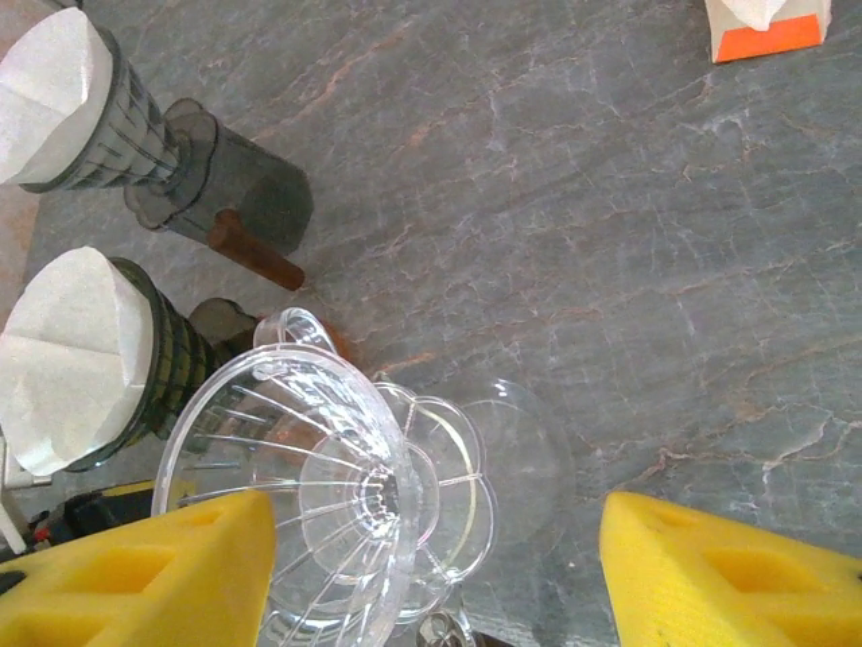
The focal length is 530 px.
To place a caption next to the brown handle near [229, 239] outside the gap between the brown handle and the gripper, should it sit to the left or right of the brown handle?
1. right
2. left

2. left

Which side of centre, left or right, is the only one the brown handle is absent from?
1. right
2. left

1. right

